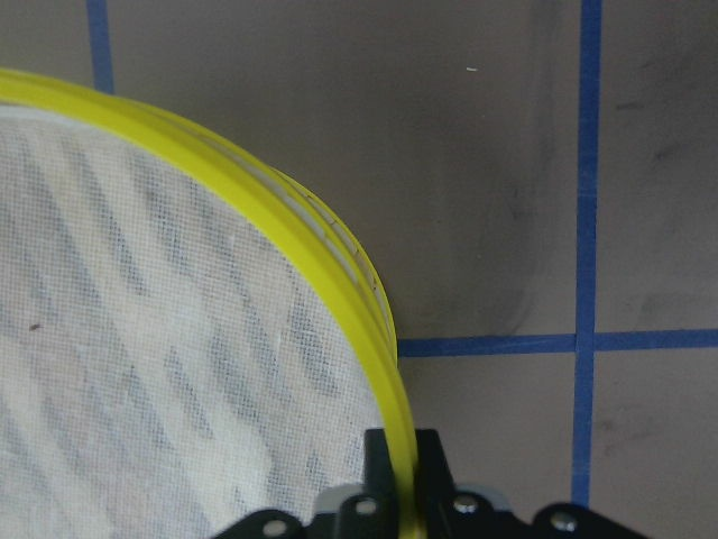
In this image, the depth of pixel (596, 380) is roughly 27.5 centimeters.
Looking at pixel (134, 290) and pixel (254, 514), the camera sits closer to pixel (254, 514).
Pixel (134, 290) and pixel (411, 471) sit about 9.5 centimeters from each other.
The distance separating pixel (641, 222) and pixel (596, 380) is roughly 8.5 centimeters.
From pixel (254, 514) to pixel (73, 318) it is 8.7 centimeters.
